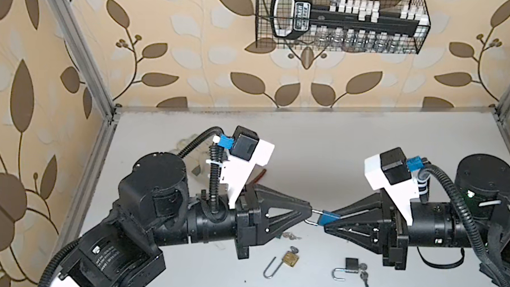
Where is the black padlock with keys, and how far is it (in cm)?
(351, 264), 91.5 cm
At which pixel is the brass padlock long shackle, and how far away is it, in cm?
(291, 257), 93.3 cm
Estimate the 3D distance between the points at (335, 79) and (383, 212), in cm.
72.9
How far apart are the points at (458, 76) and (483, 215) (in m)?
0.819
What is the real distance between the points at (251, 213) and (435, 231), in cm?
22.4
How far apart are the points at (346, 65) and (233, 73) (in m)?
0.319
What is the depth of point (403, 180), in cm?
47.5
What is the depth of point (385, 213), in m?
0.506
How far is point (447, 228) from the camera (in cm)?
49.9
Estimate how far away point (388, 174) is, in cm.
47.2
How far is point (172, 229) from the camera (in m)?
0.481
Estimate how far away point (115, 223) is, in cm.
48.2
